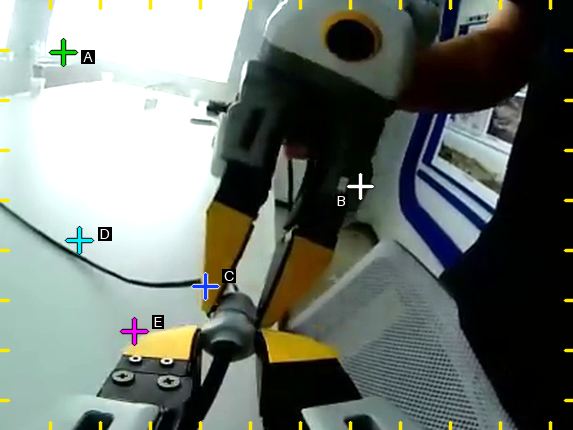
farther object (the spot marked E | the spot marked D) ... The spot marked D.
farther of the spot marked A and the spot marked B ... The spot marked A.
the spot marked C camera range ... 0.125 meters.
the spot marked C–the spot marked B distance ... 0.091 meters.
